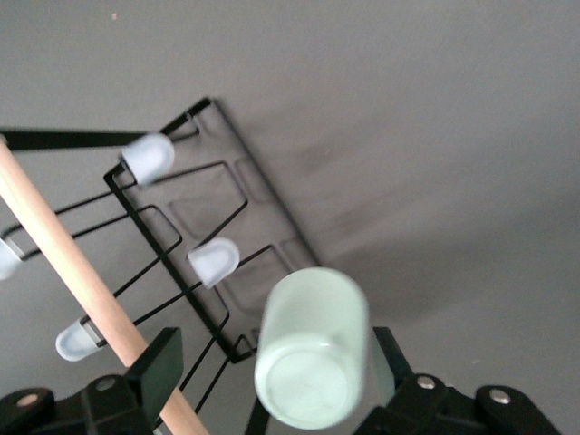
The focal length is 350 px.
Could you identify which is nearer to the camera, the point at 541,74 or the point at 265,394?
the point at 265,394

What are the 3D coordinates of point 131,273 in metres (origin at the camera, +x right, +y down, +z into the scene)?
(-0.163, 0.055, 0.355)

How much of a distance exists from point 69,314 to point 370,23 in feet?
1.35

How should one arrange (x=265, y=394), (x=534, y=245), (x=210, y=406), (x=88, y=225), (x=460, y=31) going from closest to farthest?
(x=265, y=394) < (x=460, y=31) < (x=534, y=245) < (x=88, y=225) < (x=210, y=406)

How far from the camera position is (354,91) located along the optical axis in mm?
301

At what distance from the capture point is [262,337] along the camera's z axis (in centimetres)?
18.4

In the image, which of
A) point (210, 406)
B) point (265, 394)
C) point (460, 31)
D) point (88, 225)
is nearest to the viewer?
point (265, 394)

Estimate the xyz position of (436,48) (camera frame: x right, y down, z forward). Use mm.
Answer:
(119, -141, 287)

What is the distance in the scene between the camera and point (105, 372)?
0.38m

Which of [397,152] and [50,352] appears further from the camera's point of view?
[50,352]

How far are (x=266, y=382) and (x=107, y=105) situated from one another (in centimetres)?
29.0

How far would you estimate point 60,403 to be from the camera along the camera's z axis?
108 millimetres

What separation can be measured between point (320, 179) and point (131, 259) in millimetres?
205

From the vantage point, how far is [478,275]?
12.68 inches

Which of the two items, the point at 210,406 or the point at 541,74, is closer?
the point at 541,74

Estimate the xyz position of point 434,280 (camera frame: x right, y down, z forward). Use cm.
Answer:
(13.3, 5.8, 32.7)

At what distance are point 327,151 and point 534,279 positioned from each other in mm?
222

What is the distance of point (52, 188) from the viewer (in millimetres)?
345

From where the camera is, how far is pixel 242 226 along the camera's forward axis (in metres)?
0.33

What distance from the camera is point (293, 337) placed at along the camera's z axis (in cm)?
16.6

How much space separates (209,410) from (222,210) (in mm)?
223

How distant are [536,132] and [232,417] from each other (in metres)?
0.41

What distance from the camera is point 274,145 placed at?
0.32 m
